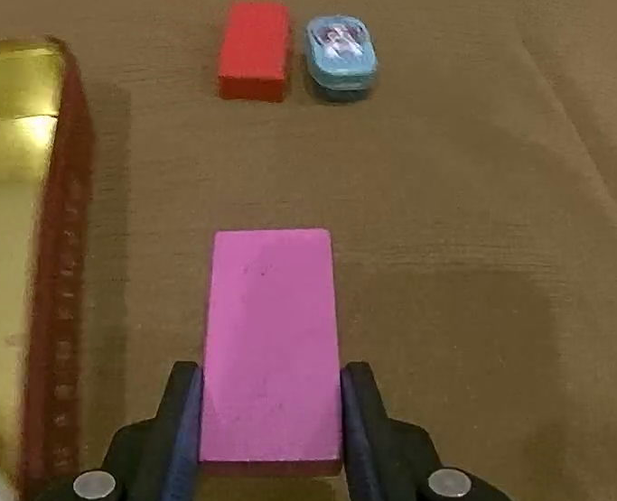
Query: Distance of the tabletop @ [502, 166] from the lens?
Result: 9.2 in
Query: In this picture, how far from the camera is the surface at [509, 344]?
Result: 7.5 in
Query: For the log: distance between the pink block @ [272, 347] and the surface at [566, 419]?
Result: 4.8 in
Query: Are the camera and the surface at [200, 385] separated by more than 2.8 in?
Result: yes
Query: Find the gold-lined box and give the pixel.
Result: [60, 274]
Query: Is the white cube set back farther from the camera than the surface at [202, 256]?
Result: I can't answer that: there isn't a white cube in the photo.
